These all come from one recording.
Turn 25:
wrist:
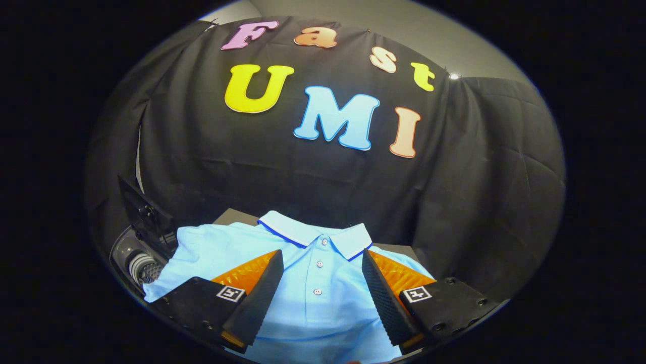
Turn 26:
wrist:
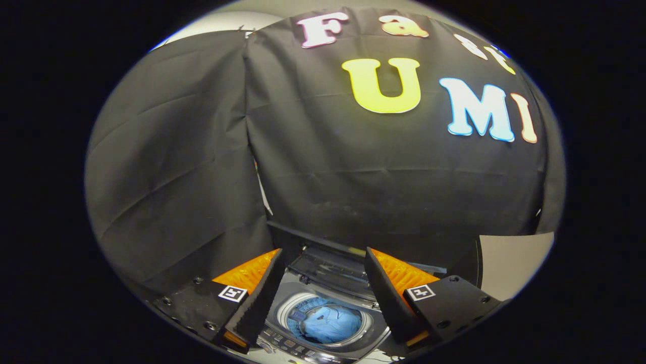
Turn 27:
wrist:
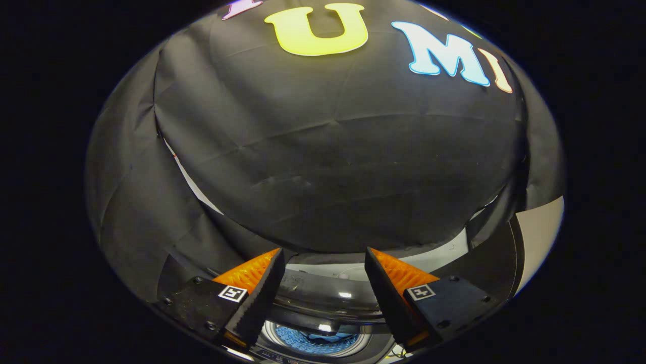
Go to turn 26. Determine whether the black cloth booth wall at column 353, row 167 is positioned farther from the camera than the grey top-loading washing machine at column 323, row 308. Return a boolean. True
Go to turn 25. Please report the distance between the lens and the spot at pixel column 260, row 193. About 764 millimeters.
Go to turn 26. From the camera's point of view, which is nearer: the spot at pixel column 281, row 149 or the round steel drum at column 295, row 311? The round steel drum at column 295, row 311.
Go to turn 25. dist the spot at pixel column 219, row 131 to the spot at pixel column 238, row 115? About 127 millimeters.
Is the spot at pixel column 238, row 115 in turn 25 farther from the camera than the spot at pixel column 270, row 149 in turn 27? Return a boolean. True
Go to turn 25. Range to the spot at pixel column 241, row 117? About 639 millimeters.
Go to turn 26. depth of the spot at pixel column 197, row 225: About 548 millimeters.
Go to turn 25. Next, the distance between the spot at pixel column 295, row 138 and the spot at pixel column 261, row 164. About 209 millimeters.
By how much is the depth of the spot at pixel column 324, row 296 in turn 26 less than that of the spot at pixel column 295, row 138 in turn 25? 335 millimeters.
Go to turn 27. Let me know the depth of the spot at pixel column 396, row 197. About 670 millimeters.
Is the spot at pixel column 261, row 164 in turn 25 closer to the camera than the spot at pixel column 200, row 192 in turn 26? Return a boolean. False
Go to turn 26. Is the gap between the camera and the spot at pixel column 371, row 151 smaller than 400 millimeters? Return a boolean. False
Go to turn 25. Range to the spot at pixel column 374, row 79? About 639 millimeters.
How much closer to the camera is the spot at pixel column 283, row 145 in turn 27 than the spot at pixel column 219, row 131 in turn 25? 95 millimeters.
